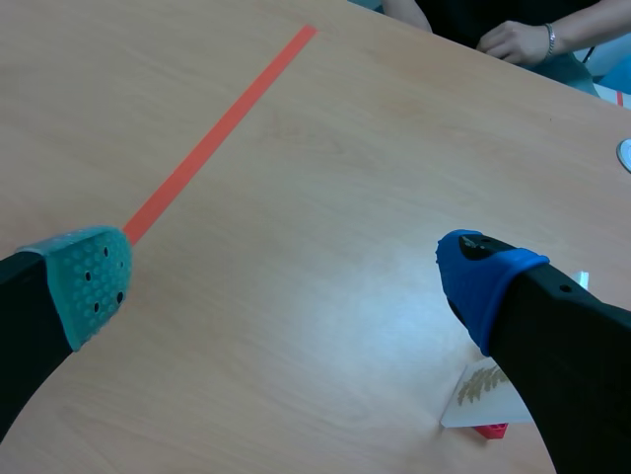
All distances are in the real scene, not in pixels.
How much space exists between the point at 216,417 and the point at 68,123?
1.108ft

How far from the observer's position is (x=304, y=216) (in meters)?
0.386

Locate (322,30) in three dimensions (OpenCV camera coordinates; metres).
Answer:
(0.001, -0.291, 0.544)

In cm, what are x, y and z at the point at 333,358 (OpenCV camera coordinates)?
(1.0, 10.3, 32.1)

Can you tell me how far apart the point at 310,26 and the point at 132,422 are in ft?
1.714

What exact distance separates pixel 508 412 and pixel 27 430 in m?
0.323

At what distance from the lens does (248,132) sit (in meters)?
0.431

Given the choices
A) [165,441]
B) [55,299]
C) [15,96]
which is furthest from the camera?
[15,96]

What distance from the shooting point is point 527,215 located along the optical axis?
1.392 feet

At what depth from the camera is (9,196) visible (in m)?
0.354

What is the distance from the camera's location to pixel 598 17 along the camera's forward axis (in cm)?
62.9

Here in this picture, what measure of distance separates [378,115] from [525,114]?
0.684 ft

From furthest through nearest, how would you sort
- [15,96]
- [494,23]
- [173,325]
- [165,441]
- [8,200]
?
[494,23] > [15,96] > [8,200] > [173,325] > [165,441]

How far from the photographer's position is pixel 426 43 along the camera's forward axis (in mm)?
561

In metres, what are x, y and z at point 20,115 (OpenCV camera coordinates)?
(-0.318, -0.127, 0.401)

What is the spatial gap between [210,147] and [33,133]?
0.180m

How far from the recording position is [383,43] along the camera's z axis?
54.7 centimetres

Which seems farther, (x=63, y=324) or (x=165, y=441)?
(x=165, y=441)

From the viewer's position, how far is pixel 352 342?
330mm

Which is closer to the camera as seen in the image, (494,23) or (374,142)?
(374,142)

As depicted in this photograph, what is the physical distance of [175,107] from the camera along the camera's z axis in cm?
43.5

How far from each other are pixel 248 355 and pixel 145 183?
0.656 feet
